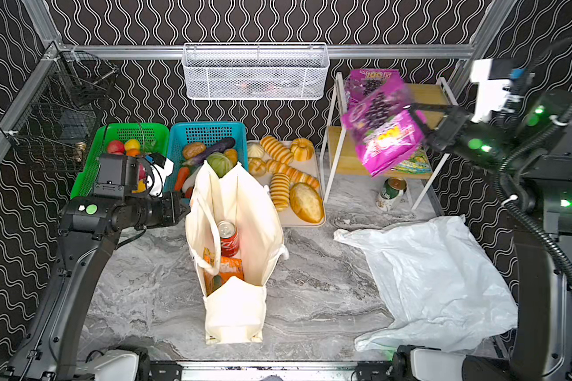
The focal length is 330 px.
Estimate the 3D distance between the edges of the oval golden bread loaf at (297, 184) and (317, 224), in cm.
14.1
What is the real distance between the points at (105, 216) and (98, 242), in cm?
3.7
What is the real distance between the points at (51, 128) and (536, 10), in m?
1.272
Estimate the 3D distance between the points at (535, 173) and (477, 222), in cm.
63.3
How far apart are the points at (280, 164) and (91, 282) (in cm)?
80.6
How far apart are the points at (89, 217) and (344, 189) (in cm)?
86.4
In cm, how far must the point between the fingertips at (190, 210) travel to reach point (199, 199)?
3.7
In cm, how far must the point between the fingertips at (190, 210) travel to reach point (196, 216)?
3.9
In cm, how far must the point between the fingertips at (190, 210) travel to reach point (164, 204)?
10.2
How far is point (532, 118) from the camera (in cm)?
39.8
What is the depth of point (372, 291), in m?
0.899
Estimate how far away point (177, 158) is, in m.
1.140
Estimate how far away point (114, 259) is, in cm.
95.3
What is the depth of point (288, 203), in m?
1.052
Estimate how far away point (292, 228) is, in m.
1.021
